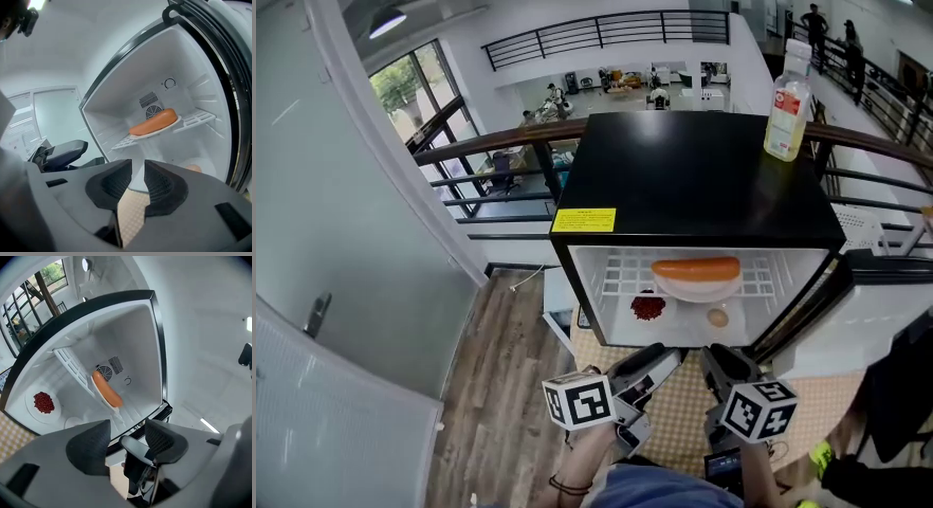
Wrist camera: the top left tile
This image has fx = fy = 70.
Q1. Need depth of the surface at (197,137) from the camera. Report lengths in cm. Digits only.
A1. 23.9

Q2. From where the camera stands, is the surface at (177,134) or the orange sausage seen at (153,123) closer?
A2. orange sausage seen at (153,123)

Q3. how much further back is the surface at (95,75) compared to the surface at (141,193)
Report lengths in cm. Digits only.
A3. 100.3

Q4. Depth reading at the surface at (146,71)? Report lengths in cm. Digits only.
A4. 18.4

